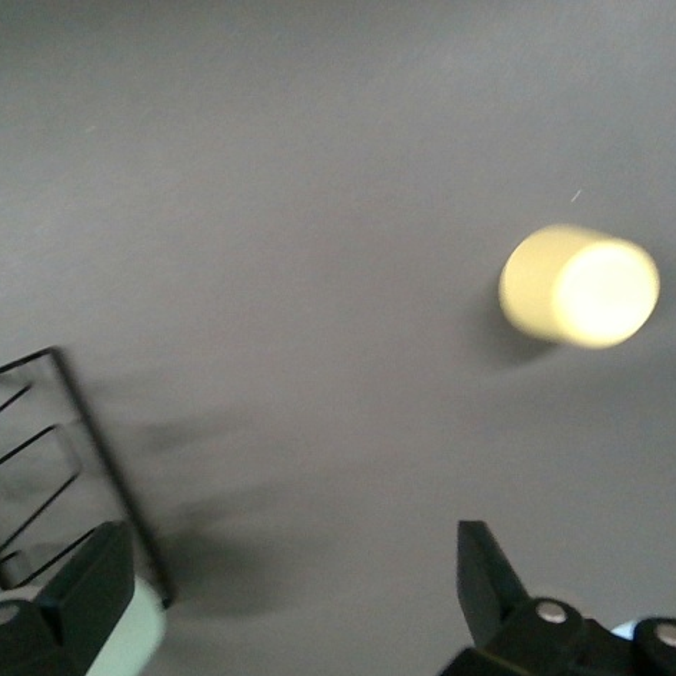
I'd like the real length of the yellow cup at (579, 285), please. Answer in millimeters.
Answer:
98 mm
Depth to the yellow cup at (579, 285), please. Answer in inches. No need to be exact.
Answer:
12 in
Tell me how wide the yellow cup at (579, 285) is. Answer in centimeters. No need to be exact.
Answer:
7 cm
